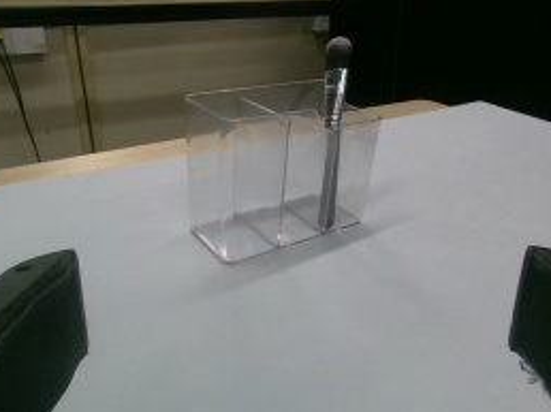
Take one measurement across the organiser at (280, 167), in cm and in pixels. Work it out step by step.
Physical size ≈ 14.2 cm
Edge pixels: (188, 192), (379, 119)
Size in pixels = √((379 - 188)² + (192 - 119)²) = 204 px
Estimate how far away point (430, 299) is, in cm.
29.0
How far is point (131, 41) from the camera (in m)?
1.440
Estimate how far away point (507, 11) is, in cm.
112.8
